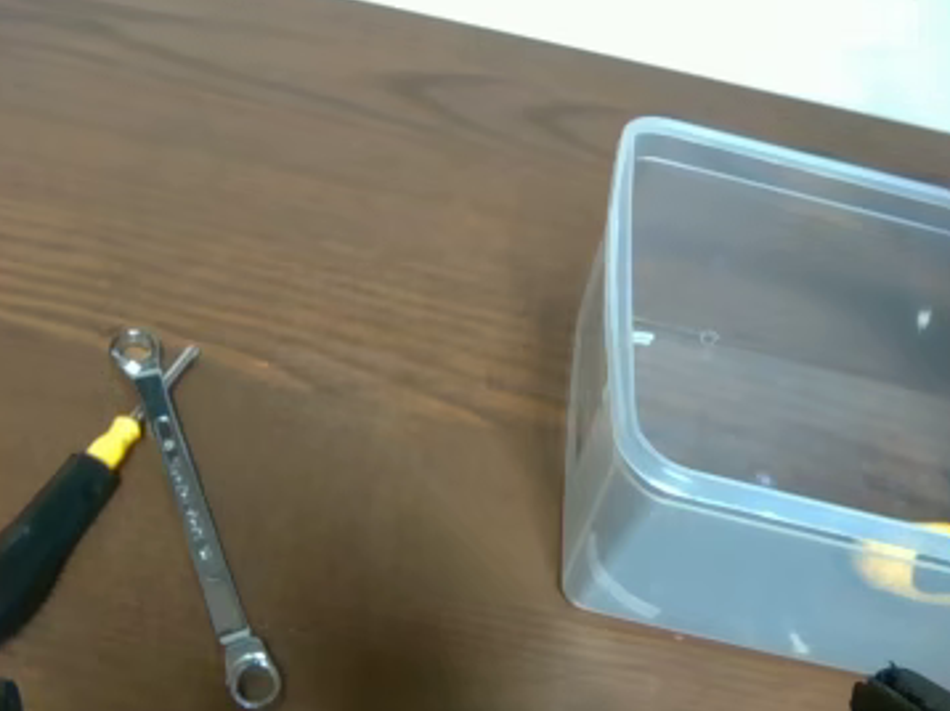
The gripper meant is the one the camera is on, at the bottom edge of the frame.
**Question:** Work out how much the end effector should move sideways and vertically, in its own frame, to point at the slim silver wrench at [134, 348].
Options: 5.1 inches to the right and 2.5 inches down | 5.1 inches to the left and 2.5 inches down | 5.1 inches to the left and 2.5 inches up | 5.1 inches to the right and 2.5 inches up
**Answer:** 5.1 inches to the left and 2.5 inches down

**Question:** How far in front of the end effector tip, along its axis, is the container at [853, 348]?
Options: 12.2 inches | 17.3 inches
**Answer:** 12.2 inches

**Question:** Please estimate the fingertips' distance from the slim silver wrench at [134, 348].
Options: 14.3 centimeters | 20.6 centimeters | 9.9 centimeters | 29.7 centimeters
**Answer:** 29.7 centimeters

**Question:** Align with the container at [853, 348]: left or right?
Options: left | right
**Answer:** right

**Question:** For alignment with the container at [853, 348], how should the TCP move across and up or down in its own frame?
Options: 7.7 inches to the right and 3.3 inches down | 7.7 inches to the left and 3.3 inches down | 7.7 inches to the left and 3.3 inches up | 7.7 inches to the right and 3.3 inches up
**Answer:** 7.7 inches to the right and 3.3 inches down

